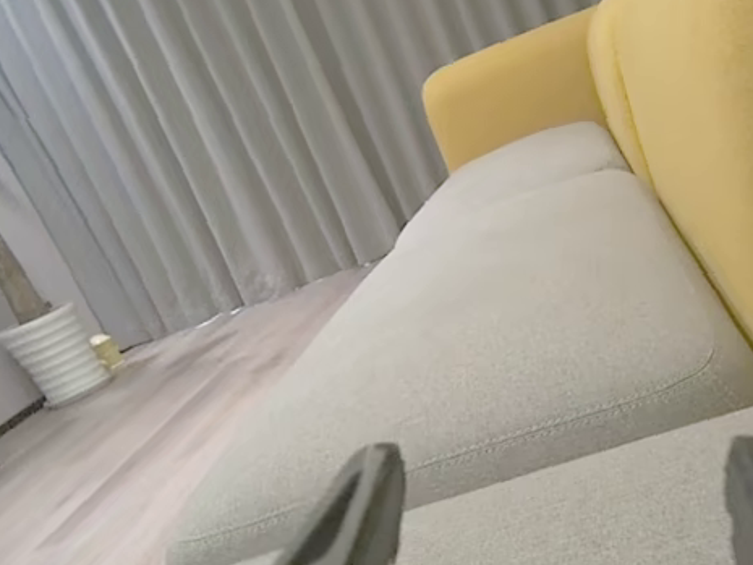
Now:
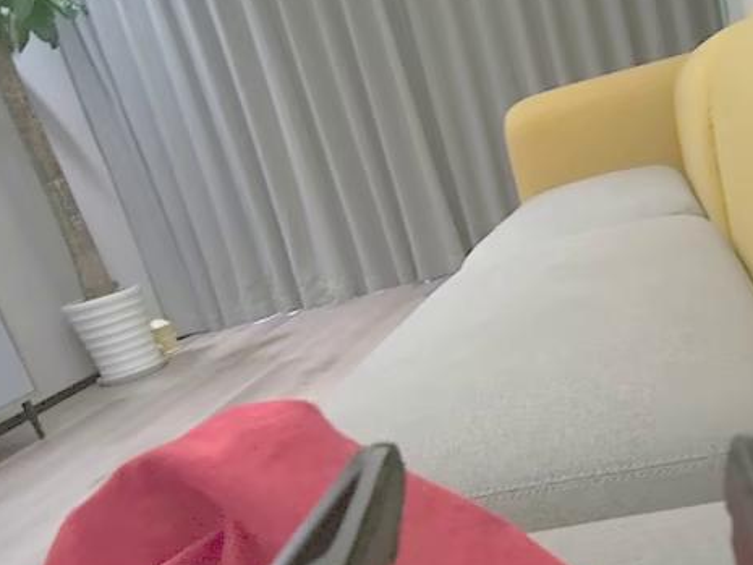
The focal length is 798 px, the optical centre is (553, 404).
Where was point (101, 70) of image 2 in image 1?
[1, 86]
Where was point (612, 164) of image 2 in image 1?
[535, 125]
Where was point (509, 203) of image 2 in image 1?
[438, 175]
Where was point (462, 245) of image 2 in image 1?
[396, 223]
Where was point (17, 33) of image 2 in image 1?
out of view
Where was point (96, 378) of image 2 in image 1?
[42, 402]
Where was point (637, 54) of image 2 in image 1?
[547, 9]
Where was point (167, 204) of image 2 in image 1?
[90, 217]
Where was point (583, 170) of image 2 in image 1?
[507, 135]
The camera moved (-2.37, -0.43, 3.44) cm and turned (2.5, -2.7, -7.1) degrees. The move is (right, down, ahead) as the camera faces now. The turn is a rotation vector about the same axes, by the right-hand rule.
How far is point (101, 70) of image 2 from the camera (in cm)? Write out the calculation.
Same point in image 1: (1, 86)
Lens distortion: too large to triangulate
Estimated depth ≈ 372.5 cm
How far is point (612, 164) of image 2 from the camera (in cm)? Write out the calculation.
Same point in image 1: (535, 125)
Lens distortion: small
Corrected for the turn = (535, 125) rotated by (-2.5, 2.7, 7.1) degrees = (605, 165)
Disparity in x = 605 − 612 = -7 px, too small to triangulate
Estimated depth ≈ 277.1 cm
